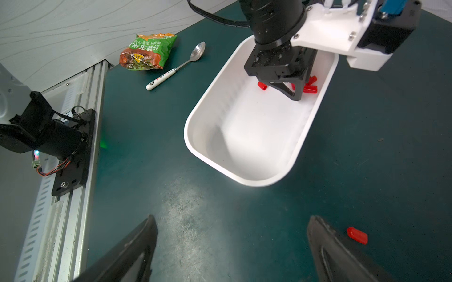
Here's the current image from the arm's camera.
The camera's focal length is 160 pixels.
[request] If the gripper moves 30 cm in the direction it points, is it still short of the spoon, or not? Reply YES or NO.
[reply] YES.
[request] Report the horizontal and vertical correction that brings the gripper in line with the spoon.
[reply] Move the gripper 14.5 cm left and 5.1 cm up.
